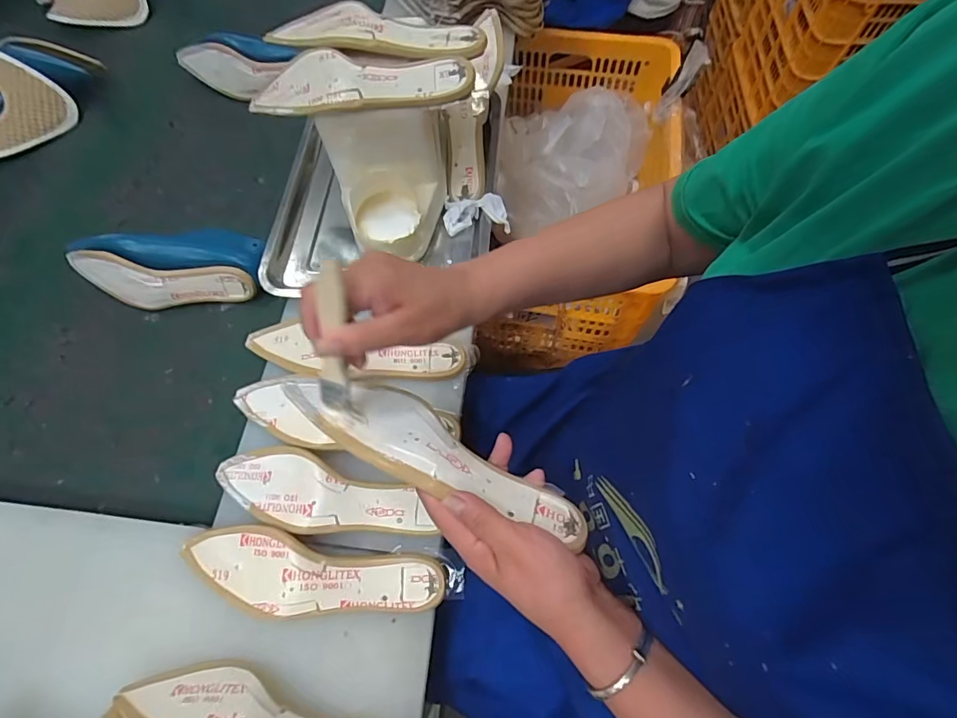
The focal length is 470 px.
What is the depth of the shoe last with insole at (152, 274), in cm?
65.0
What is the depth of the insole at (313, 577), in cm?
45.4
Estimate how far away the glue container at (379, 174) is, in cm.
55.6
